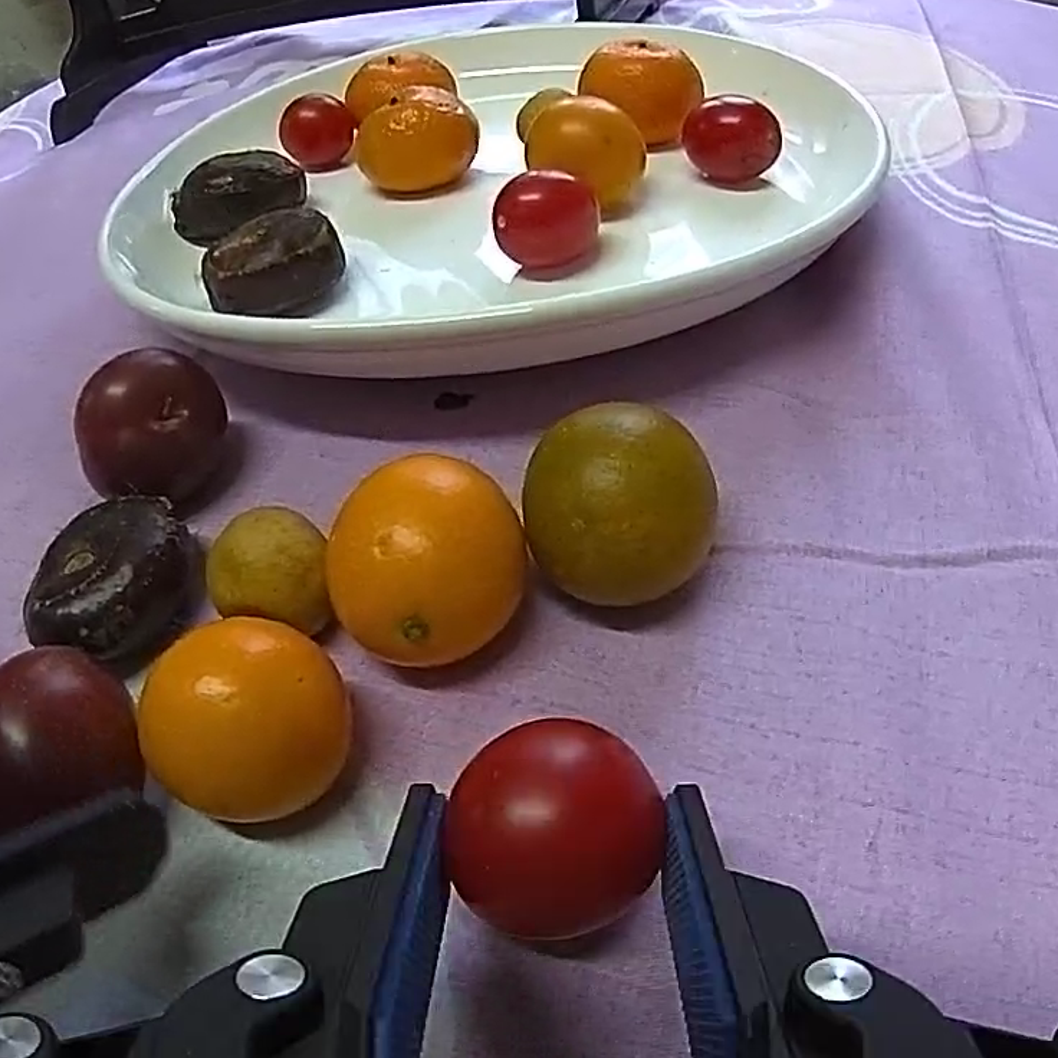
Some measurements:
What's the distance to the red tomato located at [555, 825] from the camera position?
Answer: 4 in from the camera.
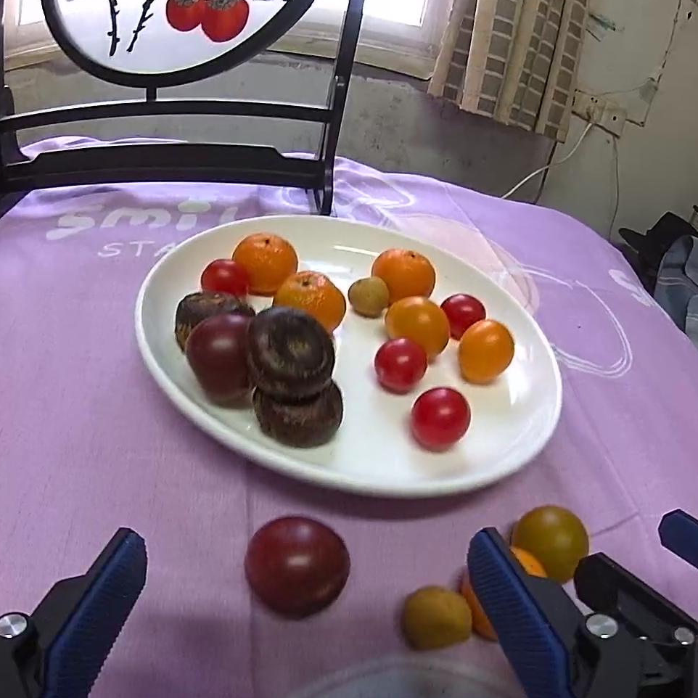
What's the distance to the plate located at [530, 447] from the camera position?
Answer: 8 in from the camera.
